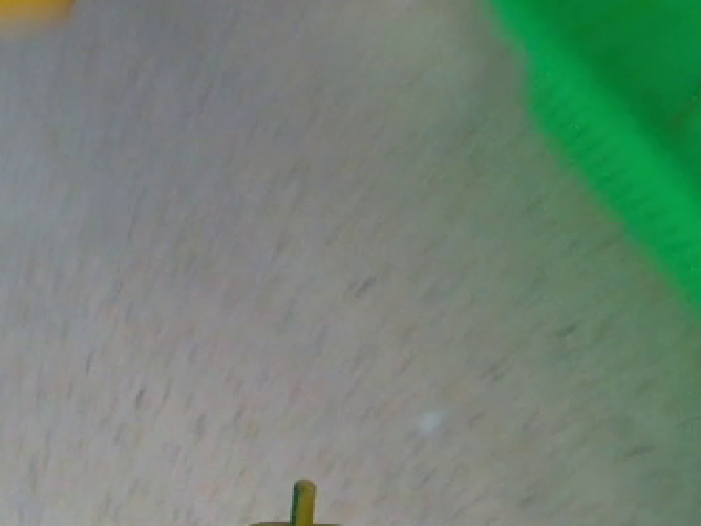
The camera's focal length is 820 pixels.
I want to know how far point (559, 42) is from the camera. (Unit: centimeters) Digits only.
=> 29.3
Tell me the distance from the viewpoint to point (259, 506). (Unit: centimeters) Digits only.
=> 31.5
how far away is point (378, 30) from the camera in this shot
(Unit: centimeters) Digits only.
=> 41.8
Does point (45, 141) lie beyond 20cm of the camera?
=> Yep
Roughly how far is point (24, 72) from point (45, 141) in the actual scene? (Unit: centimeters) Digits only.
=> 4.5
